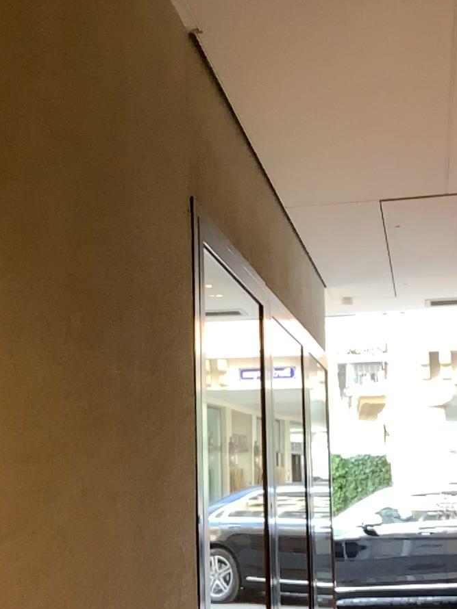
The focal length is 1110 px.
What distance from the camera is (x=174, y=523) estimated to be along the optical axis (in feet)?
7.89

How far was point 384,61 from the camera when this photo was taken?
9.93ft

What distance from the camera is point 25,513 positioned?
1.54m

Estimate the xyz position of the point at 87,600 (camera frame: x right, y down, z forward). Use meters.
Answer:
(-0.23, 0.49, 1.80)

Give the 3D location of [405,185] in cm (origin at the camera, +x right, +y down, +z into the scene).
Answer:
(69, -47, 439)

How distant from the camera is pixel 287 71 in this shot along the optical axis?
309 centimetres

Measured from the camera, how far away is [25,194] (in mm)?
1618

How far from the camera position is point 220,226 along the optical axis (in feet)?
10.9

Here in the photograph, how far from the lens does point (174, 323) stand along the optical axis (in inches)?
98.0

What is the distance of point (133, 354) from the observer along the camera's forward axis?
217 cm

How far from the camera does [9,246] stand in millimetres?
1549

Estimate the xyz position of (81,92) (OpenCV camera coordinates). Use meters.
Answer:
(-0.25, -0.37, 1.92)
